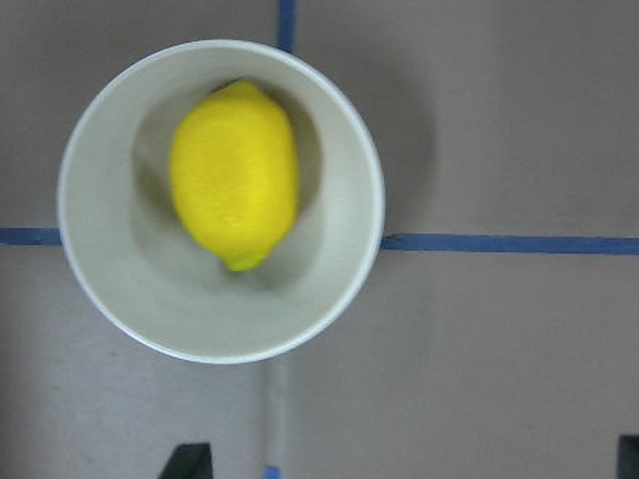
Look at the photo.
Prompt: How much is the distance from the table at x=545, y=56 to the bowl at x=131, y=286 in centimetres?
Response: 25.5 centimeters

Prompt: How much is the width of the lemon in centimetres?
Response: 7.6 centimeters

Prompt: Tell me the distance from the viewpoint to the lemon. In centimetres, please.
Response: 32.5 centimeters

Prompt: What's the depth to the table in centimetres?
Response: 37.0 centimeters

